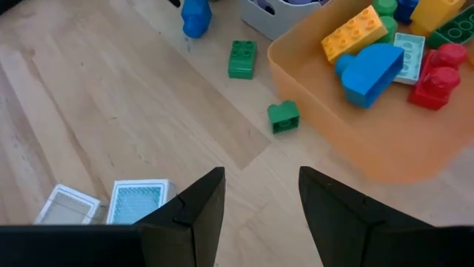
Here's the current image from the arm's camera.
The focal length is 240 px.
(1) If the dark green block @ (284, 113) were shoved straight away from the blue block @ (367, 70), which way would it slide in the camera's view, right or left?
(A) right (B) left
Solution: (B) left
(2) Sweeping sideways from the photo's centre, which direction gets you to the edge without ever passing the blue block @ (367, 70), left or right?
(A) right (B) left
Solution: (B) left
